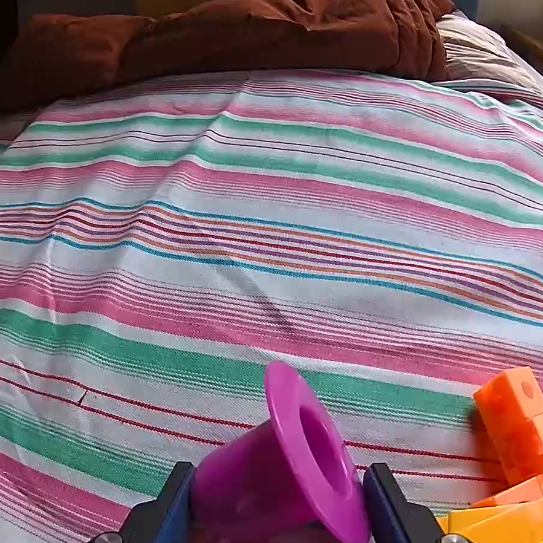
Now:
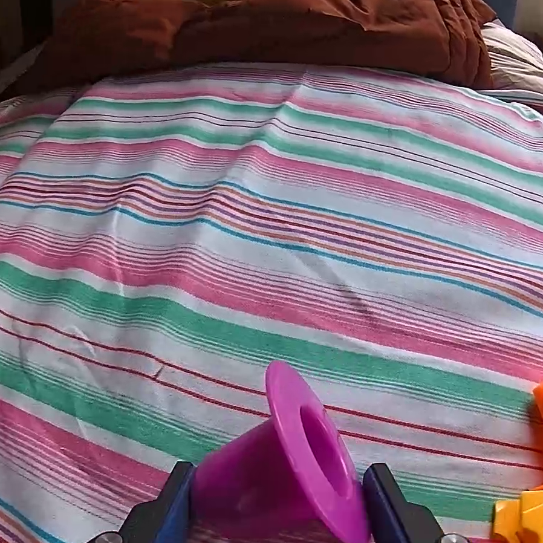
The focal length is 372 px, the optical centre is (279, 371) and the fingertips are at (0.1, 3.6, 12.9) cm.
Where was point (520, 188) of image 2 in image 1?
[469, 178]
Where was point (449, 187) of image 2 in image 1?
[389, 184]
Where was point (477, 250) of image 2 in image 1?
[415, 247]
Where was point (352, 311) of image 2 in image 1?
[270, 323]
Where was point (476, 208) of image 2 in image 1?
[417, 203]
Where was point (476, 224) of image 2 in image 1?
[417, 219]
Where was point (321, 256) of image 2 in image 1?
[242, 268]
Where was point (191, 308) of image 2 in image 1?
[113, 332]
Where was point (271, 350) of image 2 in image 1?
[186, 369]
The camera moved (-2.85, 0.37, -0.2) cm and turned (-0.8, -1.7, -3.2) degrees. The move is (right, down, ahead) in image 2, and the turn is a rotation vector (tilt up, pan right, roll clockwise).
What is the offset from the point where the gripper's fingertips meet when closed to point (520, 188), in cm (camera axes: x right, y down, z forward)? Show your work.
In image 1: (469, 178)
Lens distortion: too large to triangulate
Estimated depth ≈ 19.3 cm
Right of the camera ≈ 16.5 cm
Down from the camera ≈ -12.6 cm
Offset = (right, down, depth) - fingertips = (16.5, -12.6, 19.3) - (0.1, 3.6, 12.9) = (16.4, -16.2, 6.4) cm
Would closing now pinch that exact spot? no
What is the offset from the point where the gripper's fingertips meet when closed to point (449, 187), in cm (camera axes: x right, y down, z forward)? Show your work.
In image 1: (389, 184)
Lens distortion: too large to triangulate
Estimated depth ≈ 18.9 cm
Right of the camera ≈ 10.3 cm
Down from the camera ≈ -11.1 cm
Offset = (right, down, depth) - fingertips = (10.3, -11.1, 18.9) - (0.1, 3.6, 12.9) = (10.2, -14.7, 6.0) cm
Would closing now pinch that exact spot? no
